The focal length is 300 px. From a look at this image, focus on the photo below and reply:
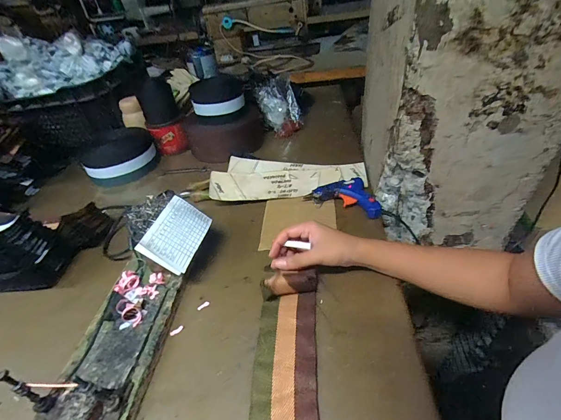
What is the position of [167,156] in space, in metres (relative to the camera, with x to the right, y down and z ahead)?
(-0.302, -0.142, 0.796)

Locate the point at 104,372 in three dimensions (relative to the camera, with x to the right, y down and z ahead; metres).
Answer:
(-0.211, 0.194, 0.358)

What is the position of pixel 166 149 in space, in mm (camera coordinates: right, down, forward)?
(-300, -160, 786)

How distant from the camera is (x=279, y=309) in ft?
1.356

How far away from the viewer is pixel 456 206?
463 millimetres

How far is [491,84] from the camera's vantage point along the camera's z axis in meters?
0.343

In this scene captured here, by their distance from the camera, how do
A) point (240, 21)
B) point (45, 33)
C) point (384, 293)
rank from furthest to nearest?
point (45, 33)
point (240, 21)
point (384, 293)

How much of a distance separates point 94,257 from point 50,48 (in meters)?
0.673

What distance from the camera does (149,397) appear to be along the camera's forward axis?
0.346m

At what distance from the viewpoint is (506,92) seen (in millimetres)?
349

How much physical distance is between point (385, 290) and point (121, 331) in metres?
0.362

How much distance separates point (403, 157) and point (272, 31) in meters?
1.232

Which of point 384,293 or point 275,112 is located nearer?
point 384,293

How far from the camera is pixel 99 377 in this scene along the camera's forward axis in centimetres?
35.3

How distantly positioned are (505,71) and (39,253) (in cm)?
68.0

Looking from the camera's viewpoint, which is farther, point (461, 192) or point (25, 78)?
point (25, 78)

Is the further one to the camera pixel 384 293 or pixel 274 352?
pixel 384 293

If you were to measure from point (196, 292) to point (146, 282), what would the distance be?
0.248ft

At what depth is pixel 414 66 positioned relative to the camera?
34.1 centimetres

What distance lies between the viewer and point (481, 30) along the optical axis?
0.312 metres

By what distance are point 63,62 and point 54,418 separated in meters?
0.875

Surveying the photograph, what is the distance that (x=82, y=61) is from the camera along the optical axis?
2.732 ft

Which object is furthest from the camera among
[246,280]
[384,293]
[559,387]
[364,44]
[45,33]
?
[45,33]
